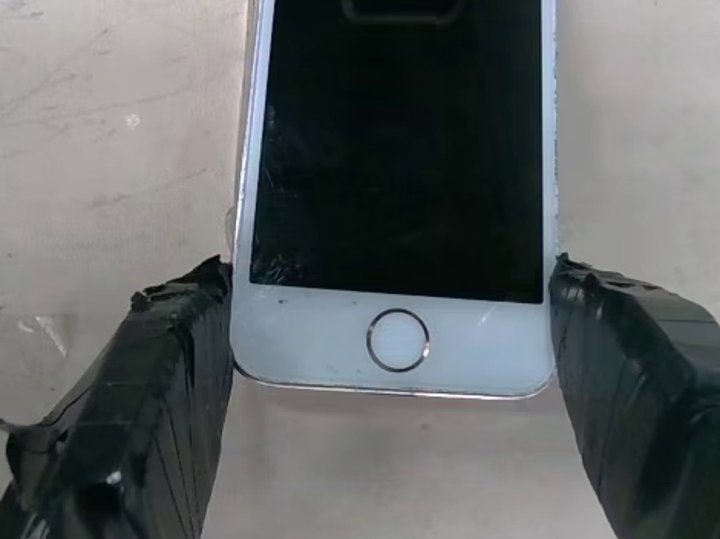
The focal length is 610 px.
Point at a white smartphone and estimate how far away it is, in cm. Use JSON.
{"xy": [394, 244], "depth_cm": 10.0}
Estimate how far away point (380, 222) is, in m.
0.10
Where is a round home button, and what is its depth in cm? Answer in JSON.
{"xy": [397, 336], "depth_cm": 9.8}
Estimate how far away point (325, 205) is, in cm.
10.1
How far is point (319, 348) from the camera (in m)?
0.10
